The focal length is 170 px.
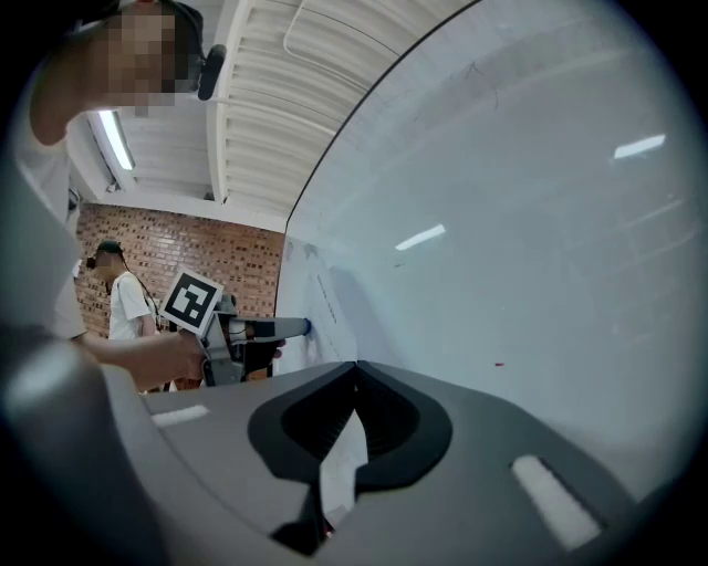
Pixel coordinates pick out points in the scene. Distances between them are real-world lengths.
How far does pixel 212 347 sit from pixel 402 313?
0.708 ft

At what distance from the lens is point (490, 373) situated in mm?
64

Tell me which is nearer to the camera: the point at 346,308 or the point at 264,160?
the point at 346,308

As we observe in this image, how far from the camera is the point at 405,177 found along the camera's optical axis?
0.440ft

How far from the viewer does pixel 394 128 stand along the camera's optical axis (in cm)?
15.5

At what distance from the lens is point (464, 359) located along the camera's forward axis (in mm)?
77

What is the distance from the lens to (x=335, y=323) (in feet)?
0.631

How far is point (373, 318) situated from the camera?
141 mm

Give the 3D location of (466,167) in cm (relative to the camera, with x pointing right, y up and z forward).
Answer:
(7.4, 7.6, 8.7)

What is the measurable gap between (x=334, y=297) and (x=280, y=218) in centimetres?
202.8

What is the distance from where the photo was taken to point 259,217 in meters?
1.731

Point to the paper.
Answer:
(344, 464)

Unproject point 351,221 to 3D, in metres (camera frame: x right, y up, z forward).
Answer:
(-0.006, 0.073, 0.201)

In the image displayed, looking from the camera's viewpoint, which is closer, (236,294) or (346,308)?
(346,308)

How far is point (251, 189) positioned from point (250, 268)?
94.2 centimetres

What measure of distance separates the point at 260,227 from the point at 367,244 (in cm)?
198.4

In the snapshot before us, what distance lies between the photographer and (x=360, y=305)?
0.159m

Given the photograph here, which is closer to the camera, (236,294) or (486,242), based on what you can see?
(486,242)
